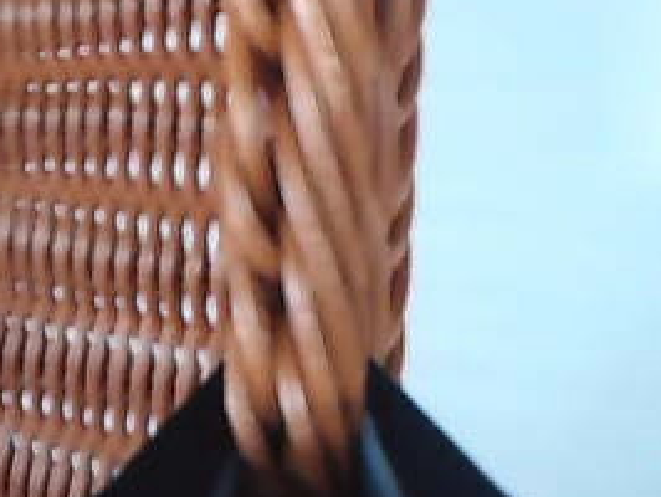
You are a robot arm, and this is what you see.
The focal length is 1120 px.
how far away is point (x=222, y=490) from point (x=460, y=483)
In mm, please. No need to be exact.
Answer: Around 23 millimetres.
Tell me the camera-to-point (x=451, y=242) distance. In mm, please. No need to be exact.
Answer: Around 369 millimetres.
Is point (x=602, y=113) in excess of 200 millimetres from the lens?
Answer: Yes.
